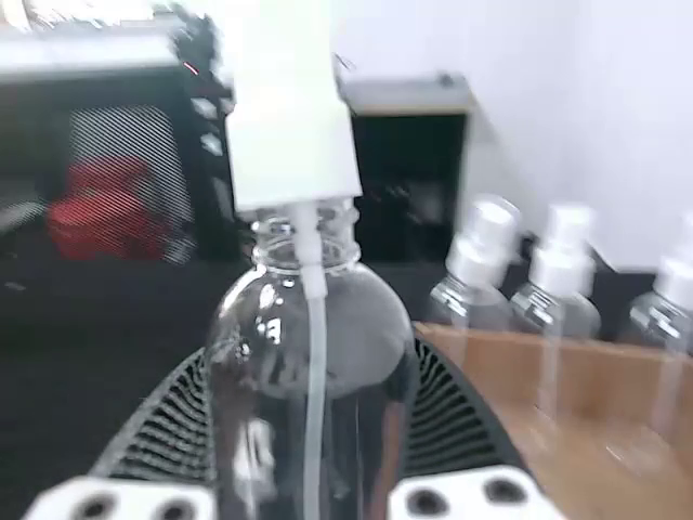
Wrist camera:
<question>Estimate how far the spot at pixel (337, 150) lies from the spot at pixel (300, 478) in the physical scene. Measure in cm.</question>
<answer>6.8cm.</answer>
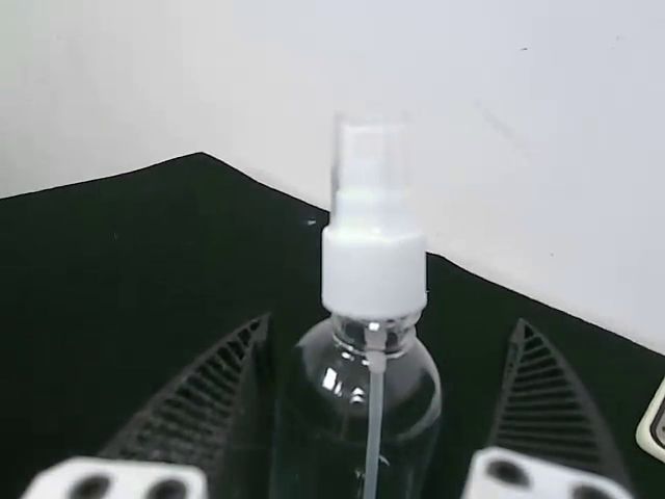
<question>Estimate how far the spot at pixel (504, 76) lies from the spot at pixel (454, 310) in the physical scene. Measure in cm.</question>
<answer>16.2cm.</answer>
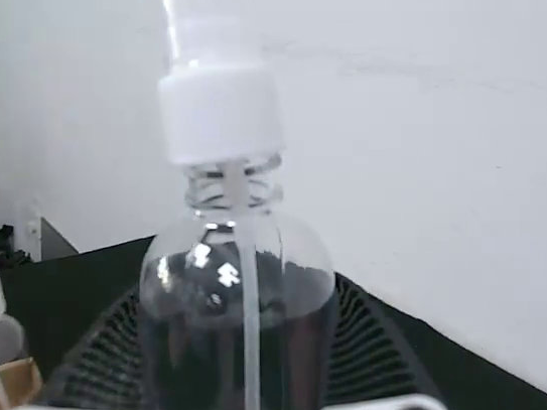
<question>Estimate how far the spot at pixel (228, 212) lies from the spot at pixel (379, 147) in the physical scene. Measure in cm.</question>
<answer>38.1cm.</answer>
